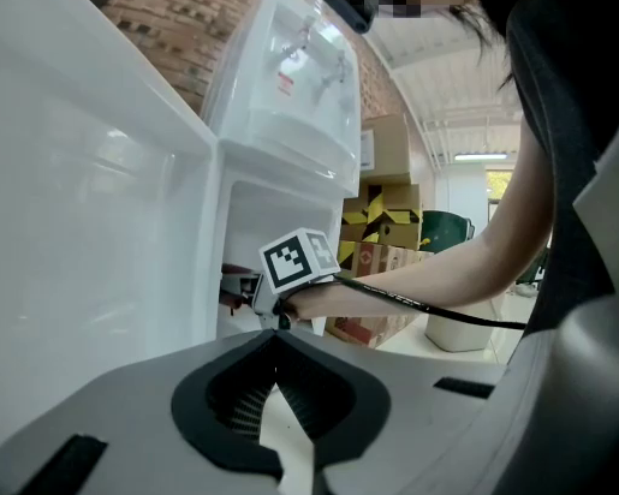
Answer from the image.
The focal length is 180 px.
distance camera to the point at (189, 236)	16 cm
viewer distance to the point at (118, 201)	9 cm
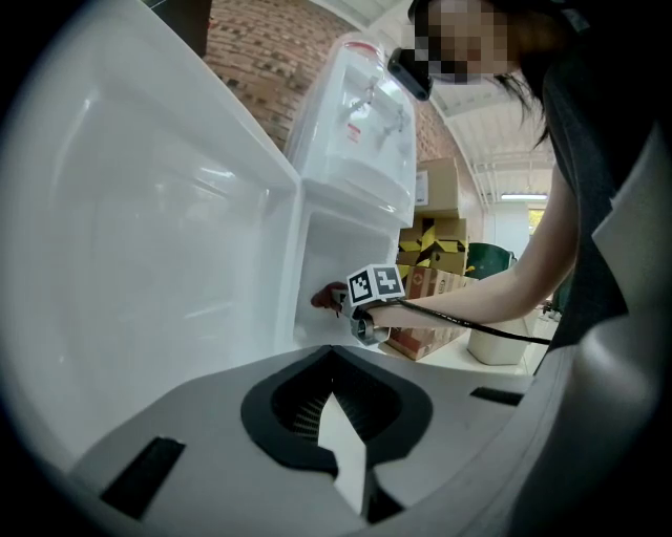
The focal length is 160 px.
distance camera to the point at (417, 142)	107 cm
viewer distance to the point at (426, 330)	45 cm
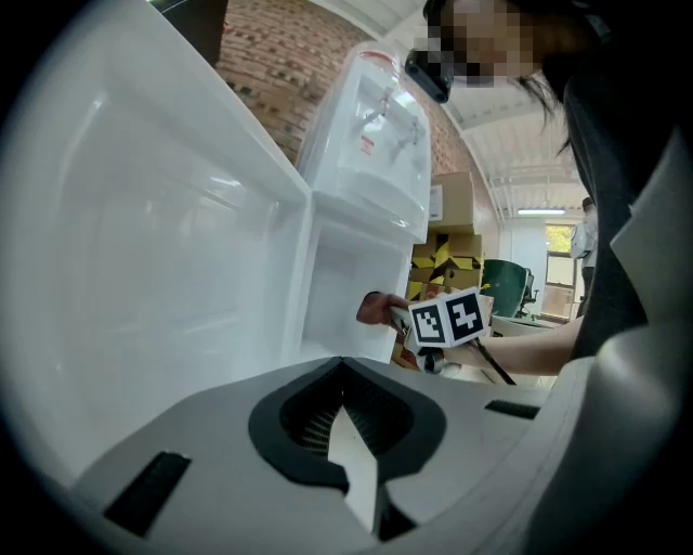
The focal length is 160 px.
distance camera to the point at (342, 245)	42 cm
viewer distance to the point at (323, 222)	26 cm
